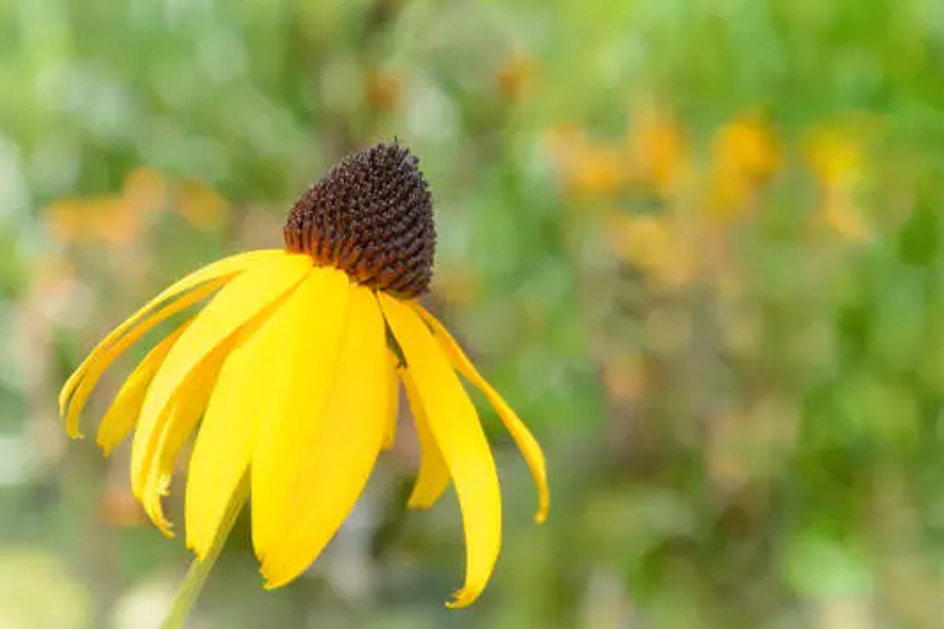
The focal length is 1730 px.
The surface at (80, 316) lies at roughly 722 mm from the camera.
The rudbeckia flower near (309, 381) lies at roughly 220 mm from the camera.
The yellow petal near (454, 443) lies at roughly 223 mm from the camera.
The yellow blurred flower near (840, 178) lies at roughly 811 mm from the camera.
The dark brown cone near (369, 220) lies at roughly 248 mm from the camera.
